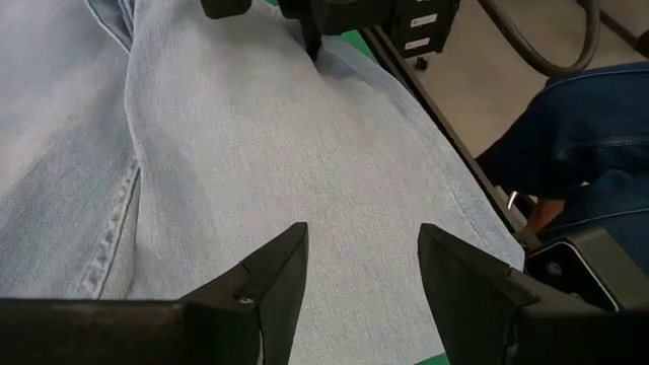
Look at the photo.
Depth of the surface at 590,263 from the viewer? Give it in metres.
0.168 metres.
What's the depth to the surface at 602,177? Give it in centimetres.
47.6 centimetres.
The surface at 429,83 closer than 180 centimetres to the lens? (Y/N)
Y.
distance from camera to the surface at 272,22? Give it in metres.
0.282 metres.
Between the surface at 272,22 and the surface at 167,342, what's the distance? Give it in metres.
0.294 metres.
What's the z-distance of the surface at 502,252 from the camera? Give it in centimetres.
20.8 centimetres.
